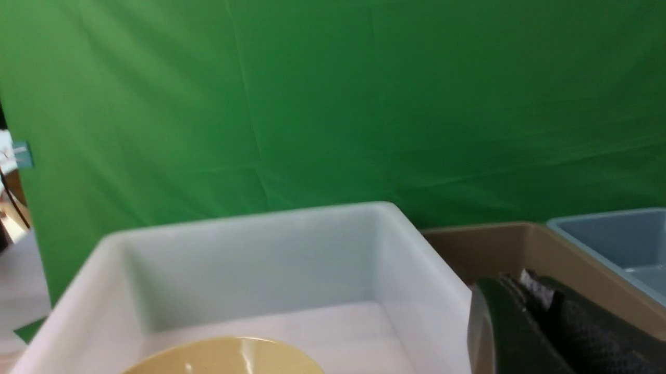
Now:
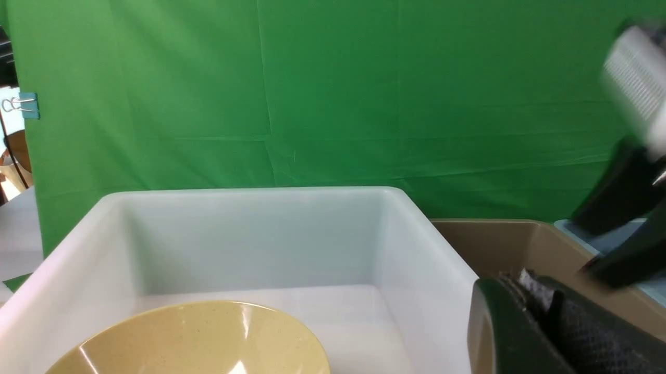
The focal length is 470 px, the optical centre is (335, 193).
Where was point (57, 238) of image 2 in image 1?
[62, 284]
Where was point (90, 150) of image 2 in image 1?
[86, 193]
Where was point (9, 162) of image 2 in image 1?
[7, 199]
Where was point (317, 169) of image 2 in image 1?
[309, 190]
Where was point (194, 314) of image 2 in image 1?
[199, 352]
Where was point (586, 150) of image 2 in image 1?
[571, 148]
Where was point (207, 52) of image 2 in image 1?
[191, 88]
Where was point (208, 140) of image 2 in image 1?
[200, 172]
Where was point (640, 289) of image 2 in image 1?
[634, 286]
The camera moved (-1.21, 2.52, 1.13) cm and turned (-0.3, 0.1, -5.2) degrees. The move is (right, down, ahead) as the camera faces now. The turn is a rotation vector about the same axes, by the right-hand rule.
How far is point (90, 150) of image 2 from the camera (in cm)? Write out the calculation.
In image 1: (86, 193)
Lens distortion: small
Corrected for the turn = (86, 193) rotated by (0.3, -0.1, 5.2) degrees = (86, 168)
Shift in y = 168 − 150 = 18 px
Pixels from centre = 168 − 193 = -25 px
Depth = (focal length × move down − pixels from centre × move ahead) / shift = (470 × 2.52 − (-25) × 1.13) / 18 = (1184.4 − (-28.25)) / 18 = 1212.65 / 18 = 67.4 cm
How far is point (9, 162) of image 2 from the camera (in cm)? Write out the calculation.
In image 1: (7, 199)
Lens distortion: small
Corrected for the turn = (7, 199) rotated by (0.3, -0.1, 5.2) degrees = (7, 167)
Shift in y = 167 − 162 = 5 px, too small to triangulate
Estimated depth ≈ 214.8 cm
